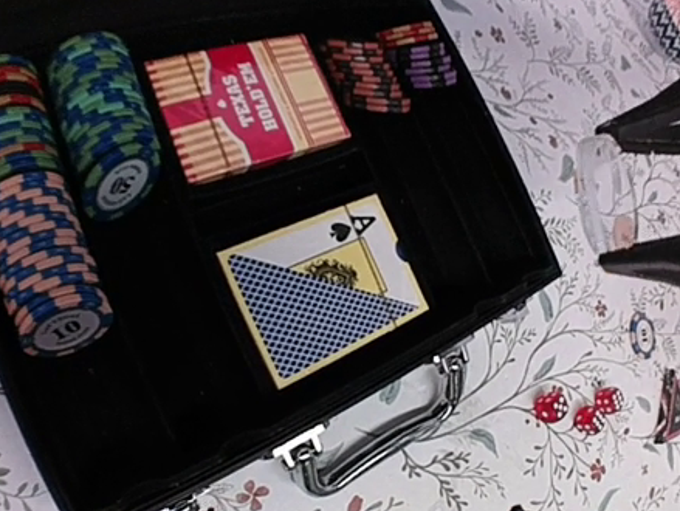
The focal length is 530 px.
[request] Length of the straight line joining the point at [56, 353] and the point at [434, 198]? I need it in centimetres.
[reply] I get 21 cm.
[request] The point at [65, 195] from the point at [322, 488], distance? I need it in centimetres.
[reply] The distance is about 17 cm.
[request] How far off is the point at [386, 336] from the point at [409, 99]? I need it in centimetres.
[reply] 13 cm
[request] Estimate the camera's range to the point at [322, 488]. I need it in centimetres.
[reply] Around 23 cm.
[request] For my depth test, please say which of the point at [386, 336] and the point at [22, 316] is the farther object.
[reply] The point at [386, 336] sits farther back.
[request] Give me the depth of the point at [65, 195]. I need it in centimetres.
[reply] The depth is 19 cm.
